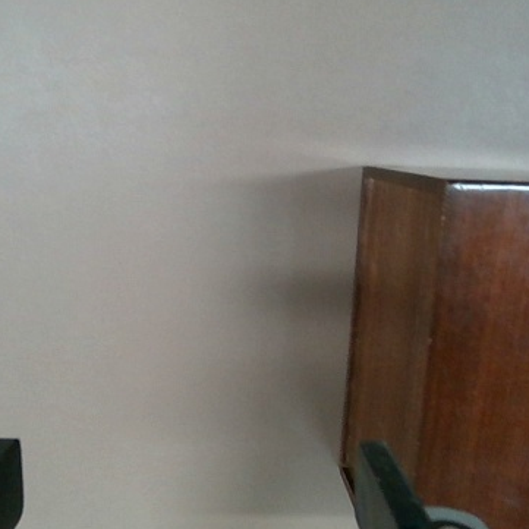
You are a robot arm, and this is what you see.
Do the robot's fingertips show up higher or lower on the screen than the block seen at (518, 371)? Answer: lower
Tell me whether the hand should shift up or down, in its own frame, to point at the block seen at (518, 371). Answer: down
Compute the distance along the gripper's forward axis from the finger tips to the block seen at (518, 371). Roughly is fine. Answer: approx. 24 cm
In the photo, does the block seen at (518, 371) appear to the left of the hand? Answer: no
